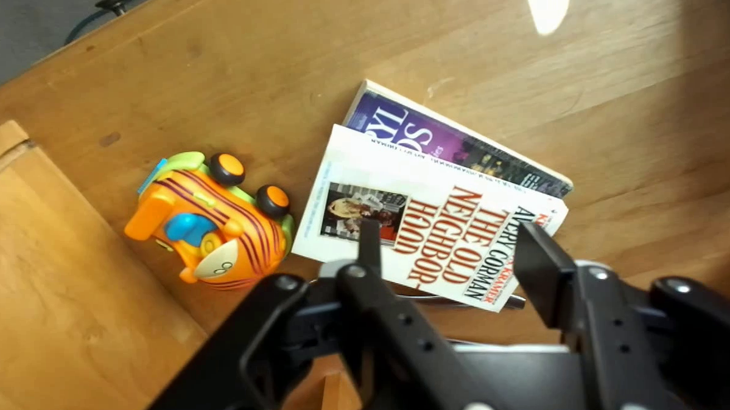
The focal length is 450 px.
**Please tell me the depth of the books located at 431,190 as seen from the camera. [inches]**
12.4 inches.

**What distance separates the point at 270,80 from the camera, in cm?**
32.2 centimetres.

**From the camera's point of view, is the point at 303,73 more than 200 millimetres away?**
Yes.

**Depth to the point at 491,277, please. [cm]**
35.3 centimetres.

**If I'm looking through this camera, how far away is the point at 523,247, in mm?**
157 millimetres.

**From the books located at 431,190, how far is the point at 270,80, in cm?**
14.1 centimetres.

